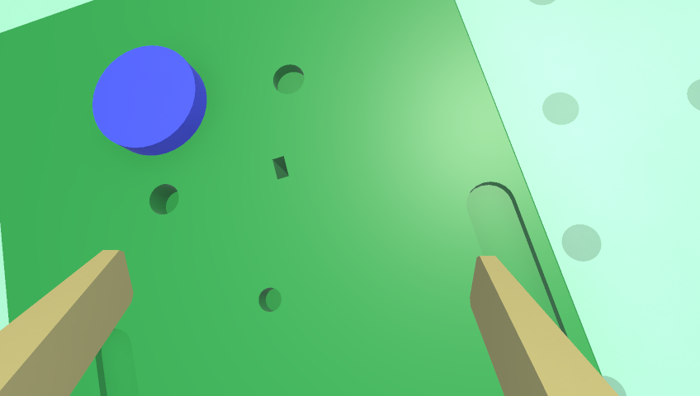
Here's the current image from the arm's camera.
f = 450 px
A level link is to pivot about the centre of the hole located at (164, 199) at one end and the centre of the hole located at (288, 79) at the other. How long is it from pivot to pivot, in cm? Approximately 6.5 cm.
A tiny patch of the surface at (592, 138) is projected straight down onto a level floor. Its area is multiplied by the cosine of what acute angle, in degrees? Approximately 0°.
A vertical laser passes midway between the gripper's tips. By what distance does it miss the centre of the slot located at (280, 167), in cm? Approximately 4.5 cm.
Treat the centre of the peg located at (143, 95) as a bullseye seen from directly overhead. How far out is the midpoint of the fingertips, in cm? Approximately 9.8 cm.
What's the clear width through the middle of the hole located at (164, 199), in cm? Approximately 1.2 cm.
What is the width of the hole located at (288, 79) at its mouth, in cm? Approximately 1.2 cm.
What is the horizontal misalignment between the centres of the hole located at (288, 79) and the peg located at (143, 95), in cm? Approximately 5.4 cm.
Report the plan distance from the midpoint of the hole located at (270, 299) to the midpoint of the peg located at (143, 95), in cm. Approximately 8.9 cm.
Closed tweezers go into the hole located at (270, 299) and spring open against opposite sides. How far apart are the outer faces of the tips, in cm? Approximately 0.8 cm.
